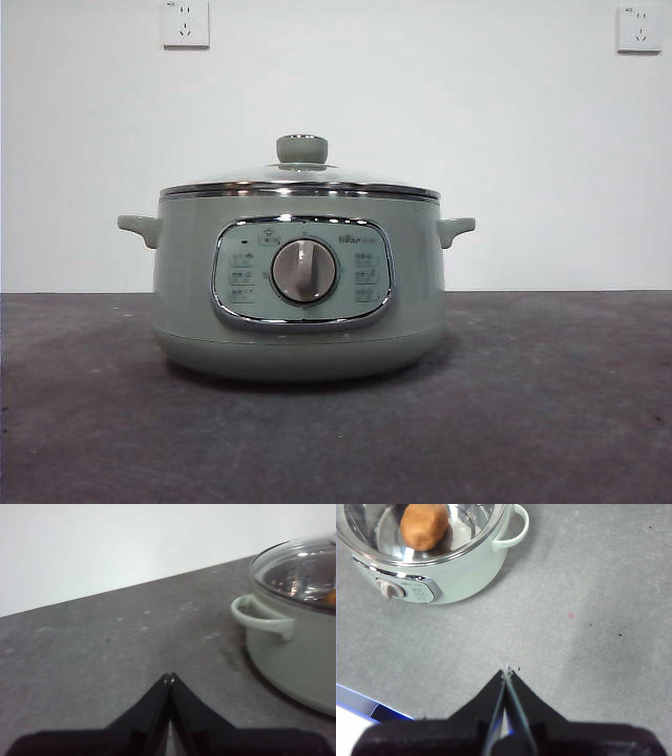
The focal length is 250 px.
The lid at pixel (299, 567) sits 36 cm from the camera.
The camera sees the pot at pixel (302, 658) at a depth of 24 cm.
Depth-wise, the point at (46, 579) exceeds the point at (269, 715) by 40 cm.
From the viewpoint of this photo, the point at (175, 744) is 11 cm away.
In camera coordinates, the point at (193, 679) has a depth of 36 cm.
